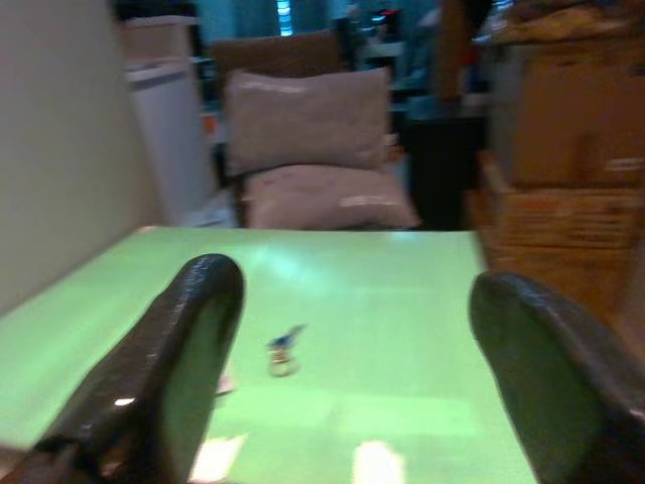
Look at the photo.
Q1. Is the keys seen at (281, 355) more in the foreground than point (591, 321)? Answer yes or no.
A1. no

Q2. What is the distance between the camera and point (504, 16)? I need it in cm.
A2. 100.5 centimetres

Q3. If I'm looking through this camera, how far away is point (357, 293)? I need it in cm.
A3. 50.7 centimetres

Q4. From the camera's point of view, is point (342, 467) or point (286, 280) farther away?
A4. point (286, 280)

